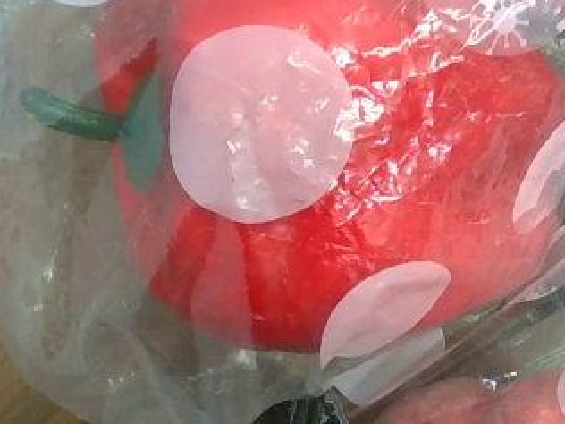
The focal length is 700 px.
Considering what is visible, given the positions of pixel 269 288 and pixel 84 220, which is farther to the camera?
pixel 84 220

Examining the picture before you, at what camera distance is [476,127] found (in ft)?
0.39

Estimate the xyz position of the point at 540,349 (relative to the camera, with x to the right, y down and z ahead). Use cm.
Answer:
(5.5, 2.9, 14.3)

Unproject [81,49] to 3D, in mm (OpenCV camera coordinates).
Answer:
(-36, -29, 132)

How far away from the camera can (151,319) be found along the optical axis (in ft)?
0.44

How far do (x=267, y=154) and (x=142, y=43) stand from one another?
0.099 ft

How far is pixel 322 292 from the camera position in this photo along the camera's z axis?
0.11m

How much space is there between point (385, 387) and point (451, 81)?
0.201 feet

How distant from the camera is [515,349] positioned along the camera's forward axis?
0.14 metres

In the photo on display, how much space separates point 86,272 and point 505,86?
8.9 centimetres

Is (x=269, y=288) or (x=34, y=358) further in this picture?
(x=34, y=358)

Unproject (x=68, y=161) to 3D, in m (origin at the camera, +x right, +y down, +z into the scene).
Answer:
(-0.041, -0.009, 0.142)

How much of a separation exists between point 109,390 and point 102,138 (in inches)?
2.17

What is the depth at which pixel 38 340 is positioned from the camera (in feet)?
0.51

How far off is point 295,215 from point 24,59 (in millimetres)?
67

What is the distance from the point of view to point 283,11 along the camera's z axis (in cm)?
11.1

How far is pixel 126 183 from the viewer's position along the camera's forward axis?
0.418 ft

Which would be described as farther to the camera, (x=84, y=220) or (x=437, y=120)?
(x=84, y=220)

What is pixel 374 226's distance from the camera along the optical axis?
0.11 m

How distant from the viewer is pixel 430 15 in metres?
0.12

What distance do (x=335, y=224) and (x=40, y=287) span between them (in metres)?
0.07
